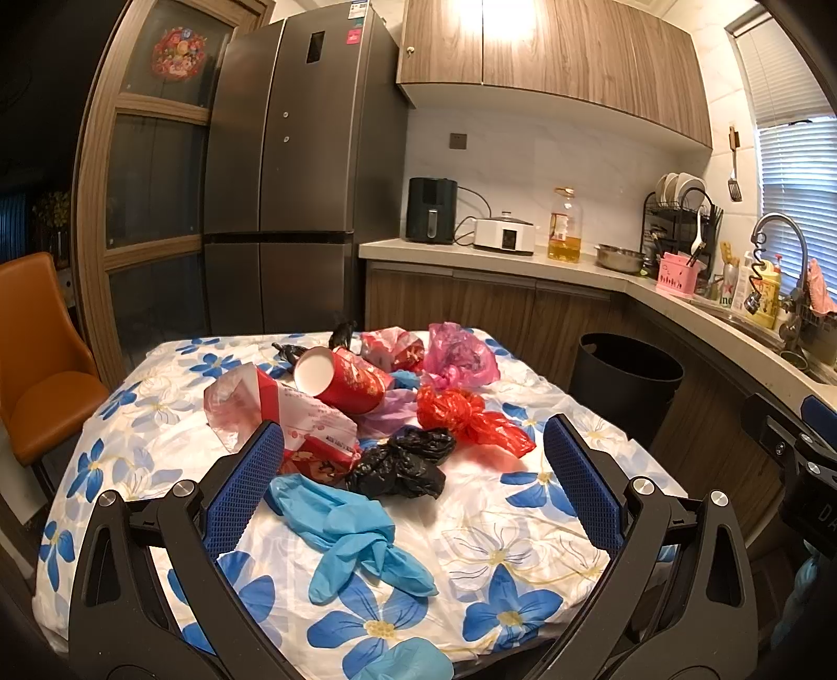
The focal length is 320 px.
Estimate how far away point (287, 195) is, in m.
0.982
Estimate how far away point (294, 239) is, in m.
1.035
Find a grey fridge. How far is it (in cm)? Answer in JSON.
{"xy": [309, 109], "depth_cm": 86.1}
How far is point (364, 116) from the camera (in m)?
0.916
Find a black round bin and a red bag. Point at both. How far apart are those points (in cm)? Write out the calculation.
Black round bin: pixel (629, 381), depth: about 40.8 cm
Red bag: pixel (457, 409), depth: about 32.5 cm
Offset in the image plane: about 28.6 cm
Depth offset = 40.8 - 32.5 = 8.3 cm
Total distance = sqrt(offset in the image plane^2 + depth offset^2) = sqrt(28.6^2 + 8.3^2) = 29.8 cm
